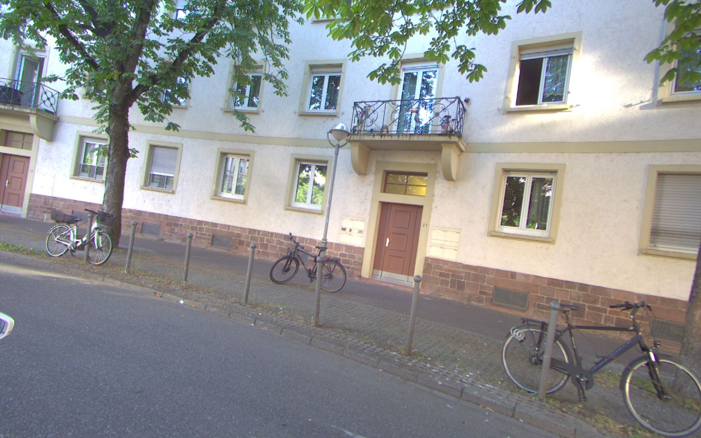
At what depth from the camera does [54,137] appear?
1395 cm

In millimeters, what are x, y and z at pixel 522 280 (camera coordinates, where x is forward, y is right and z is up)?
(8491, 4022, -1181)

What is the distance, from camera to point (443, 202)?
9669 millimetres

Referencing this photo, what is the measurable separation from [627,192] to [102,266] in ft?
36.9

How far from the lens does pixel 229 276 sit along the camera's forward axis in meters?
8.45

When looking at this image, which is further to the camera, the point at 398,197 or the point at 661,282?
the point at 398,197

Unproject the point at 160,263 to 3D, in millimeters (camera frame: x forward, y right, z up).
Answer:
(8972, -4766, -829)

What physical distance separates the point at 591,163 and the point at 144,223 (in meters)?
14.0

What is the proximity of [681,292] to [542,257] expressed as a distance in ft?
8.05

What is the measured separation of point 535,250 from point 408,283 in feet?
11.0

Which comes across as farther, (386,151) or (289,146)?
(289,146)

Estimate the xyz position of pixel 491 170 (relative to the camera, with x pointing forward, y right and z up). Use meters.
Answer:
(9.11, 3.52, 1.42)

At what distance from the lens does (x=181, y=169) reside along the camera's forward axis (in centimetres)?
1311

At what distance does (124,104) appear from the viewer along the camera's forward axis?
352 inches

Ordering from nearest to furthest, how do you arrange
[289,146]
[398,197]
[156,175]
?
[398,197], [289,146], [156,175]

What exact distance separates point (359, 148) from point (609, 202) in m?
6.08

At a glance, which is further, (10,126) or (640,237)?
(10,126)

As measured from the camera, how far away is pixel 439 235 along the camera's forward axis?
966 cm

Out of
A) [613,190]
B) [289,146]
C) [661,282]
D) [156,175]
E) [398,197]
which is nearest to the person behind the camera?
[661,282]

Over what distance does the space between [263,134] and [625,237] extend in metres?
10.5

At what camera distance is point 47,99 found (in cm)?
1388

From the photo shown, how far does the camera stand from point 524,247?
8.61 meters

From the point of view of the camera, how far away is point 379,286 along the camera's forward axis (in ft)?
33.0
